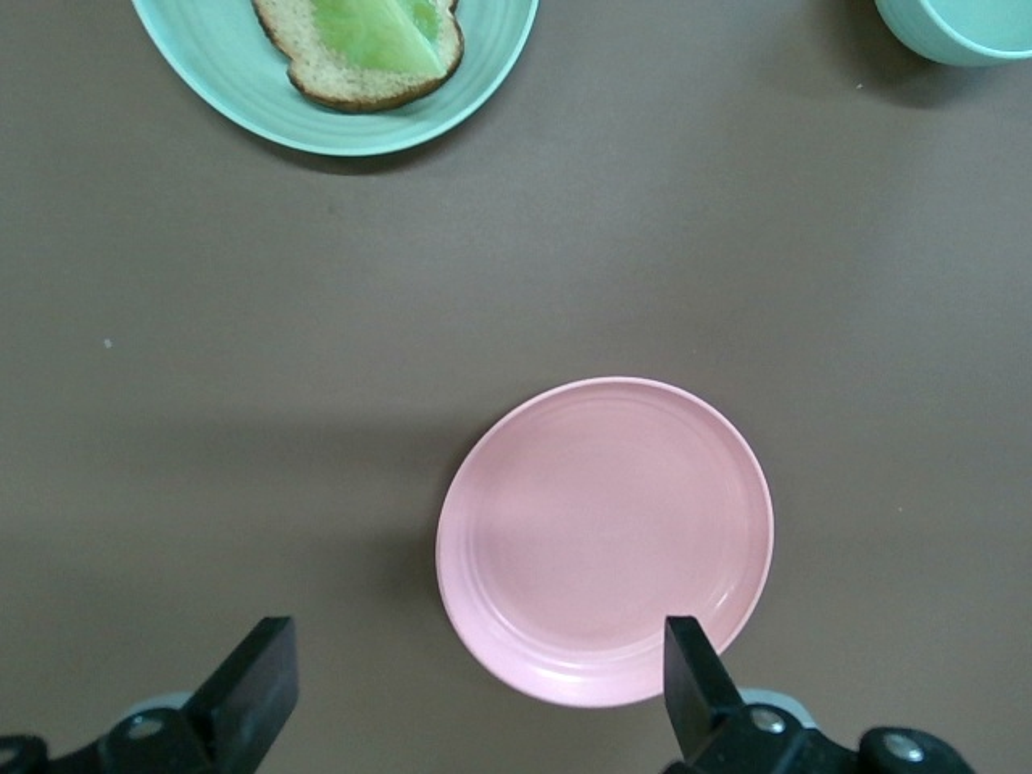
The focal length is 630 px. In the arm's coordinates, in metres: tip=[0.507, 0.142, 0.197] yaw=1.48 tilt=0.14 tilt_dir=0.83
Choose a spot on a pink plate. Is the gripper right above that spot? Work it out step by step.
Pink plate: at (605, 540)
Where the gripper would land: (465, 442)
Offset right in the image ≈ 0.083 m
Offset up in the image ≈ -0.066 m
Image right, in the arm's axes = (cos(yaw), sin(yaw)) = (cos(1.48), sin(1.48)) = (0.091, 0.996)
Image up, in the arm's axes = (-sin(yaw), cos(yaw)) = (-0.996, 0.091)
Move = offset right × image right + offset up × image up = 0.083 × (0.091, 0.996) + (-0.066) × (-0.996, 0.091) = (0.073, 0.077) m
New position = tip + move = (0.507, 0.142) + (0.073, 0.077) = (0.580, 0.219) m
Length of the move = √(0.073² + 0.077²) = 0.106 m
Lined up (within 0.02 m)? 0.106 ≥ 0.02, so no
